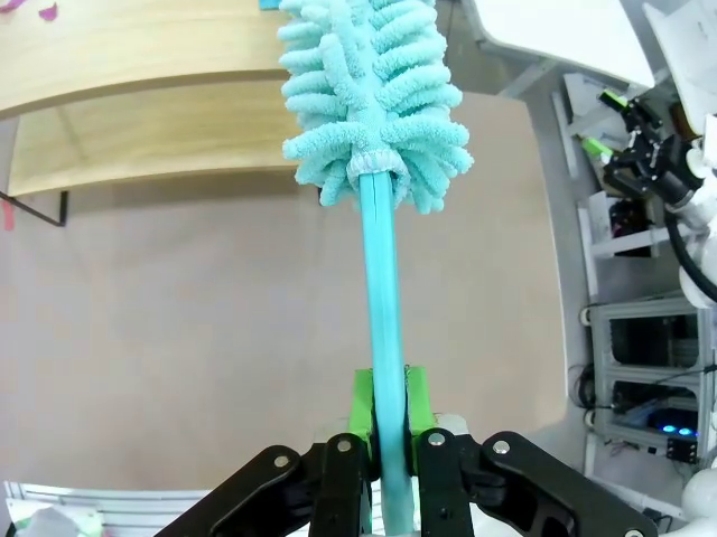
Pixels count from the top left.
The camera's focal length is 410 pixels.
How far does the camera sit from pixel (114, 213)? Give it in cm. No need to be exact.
~50 cm

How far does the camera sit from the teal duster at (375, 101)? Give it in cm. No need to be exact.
~11 cm

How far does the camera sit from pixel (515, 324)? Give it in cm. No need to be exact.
~64 cm

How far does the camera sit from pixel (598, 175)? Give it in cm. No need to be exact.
~185 cm

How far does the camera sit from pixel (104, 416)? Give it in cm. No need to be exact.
~47 cm

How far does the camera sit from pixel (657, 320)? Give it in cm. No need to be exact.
~161 cm

